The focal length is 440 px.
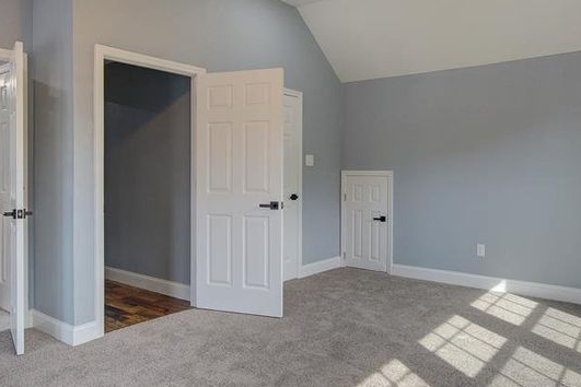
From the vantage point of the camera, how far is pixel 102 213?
11.1ft

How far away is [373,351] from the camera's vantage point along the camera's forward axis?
2.93 m

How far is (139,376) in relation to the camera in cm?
273

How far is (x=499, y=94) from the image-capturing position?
419 cm

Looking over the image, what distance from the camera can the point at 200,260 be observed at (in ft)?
13.1

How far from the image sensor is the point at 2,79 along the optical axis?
3.67 m

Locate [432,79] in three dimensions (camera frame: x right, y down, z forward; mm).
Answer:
(1607, -1287, 4692)

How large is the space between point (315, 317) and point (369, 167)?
223 centimetres

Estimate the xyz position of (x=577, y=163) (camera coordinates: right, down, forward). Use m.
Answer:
(2.65, -0.28, 3.75)

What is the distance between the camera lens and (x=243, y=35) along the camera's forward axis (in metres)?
4.22

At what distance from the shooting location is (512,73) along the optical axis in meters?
4.10

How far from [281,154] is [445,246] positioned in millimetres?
2240

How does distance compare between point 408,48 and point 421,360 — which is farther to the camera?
point 408,48

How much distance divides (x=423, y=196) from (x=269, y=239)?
206 cm

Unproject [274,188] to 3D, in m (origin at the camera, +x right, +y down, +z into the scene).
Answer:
(-0.12, -0.05, 3.61)

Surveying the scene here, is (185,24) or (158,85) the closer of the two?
(185,24)

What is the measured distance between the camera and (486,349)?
2905mm

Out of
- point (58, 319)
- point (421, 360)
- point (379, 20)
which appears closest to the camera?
point (421, 360)

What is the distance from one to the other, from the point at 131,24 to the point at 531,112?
3.63m

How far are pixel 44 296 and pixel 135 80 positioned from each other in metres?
2.25

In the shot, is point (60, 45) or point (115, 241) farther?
point (115, 241)

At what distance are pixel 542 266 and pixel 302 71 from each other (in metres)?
3.22

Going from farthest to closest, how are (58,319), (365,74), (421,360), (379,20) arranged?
(365,74) → (379,20) → (58,319) → (421,360)
